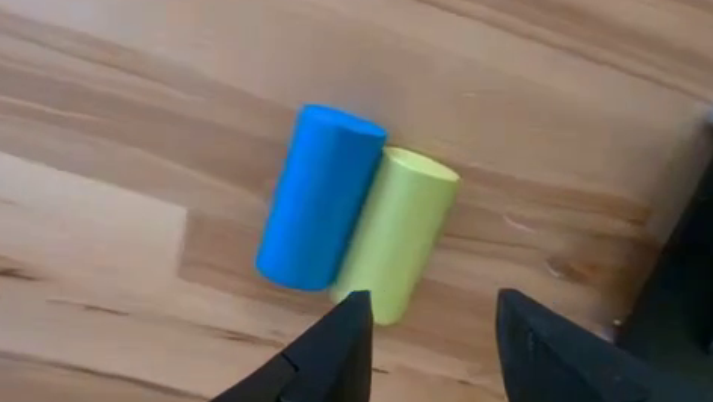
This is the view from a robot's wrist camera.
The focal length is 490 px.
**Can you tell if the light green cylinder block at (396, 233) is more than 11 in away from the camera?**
no

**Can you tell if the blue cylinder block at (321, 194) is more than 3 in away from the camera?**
yes

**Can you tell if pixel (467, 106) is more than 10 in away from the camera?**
no

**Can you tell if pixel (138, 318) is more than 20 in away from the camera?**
no

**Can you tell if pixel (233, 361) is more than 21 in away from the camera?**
no

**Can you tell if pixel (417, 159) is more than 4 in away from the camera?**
yes

